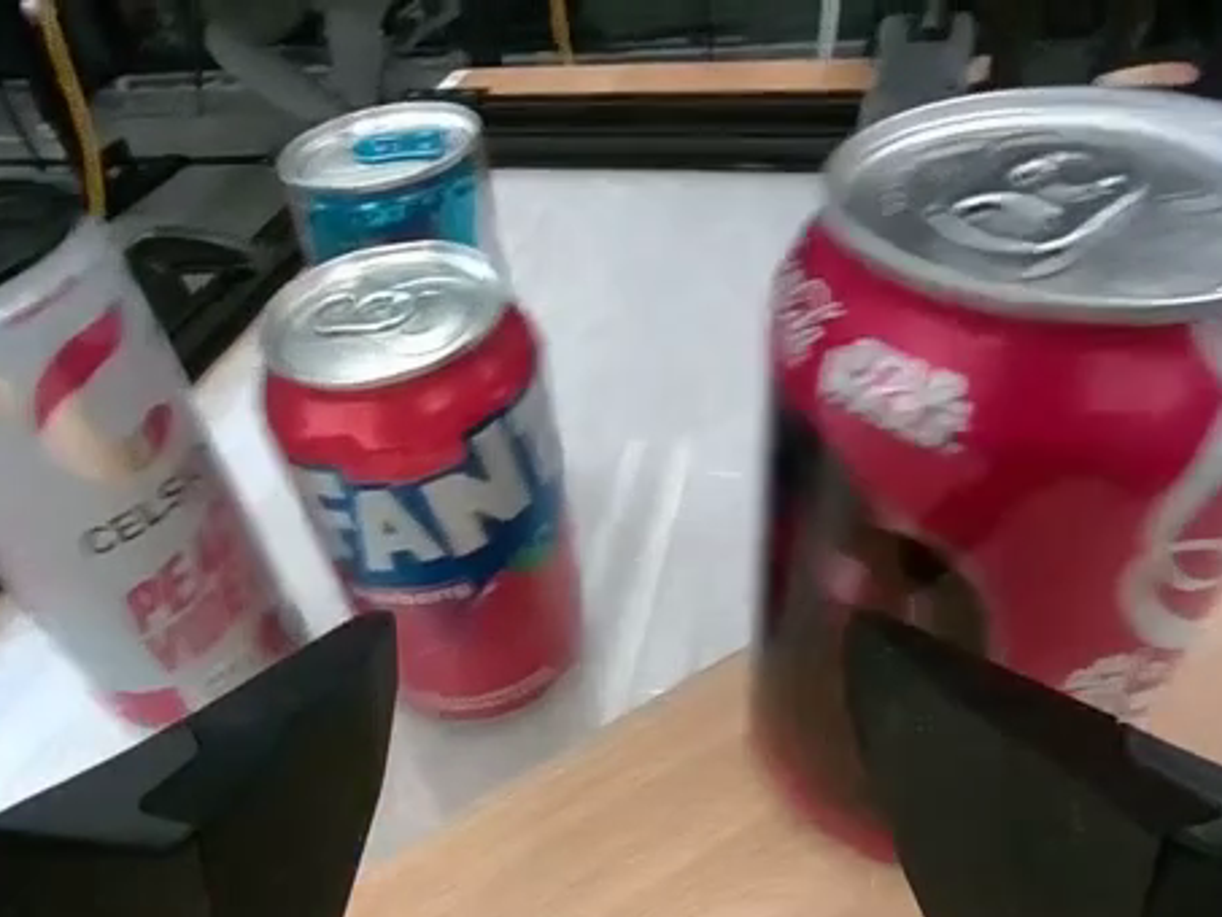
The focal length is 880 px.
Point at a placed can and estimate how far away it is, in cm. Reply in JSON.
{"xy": [403, 392], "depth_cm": 17.3}
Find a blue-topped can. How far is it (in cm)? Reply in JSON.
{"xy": [384, 173], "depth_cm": 21.5}
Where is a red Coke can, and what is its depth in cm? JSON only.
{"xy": [1069, 354], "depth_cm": 9.6}
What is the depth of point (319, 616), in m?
0.289
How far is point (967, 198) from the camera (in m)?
0.109
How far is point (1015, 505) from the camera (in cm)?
10.4
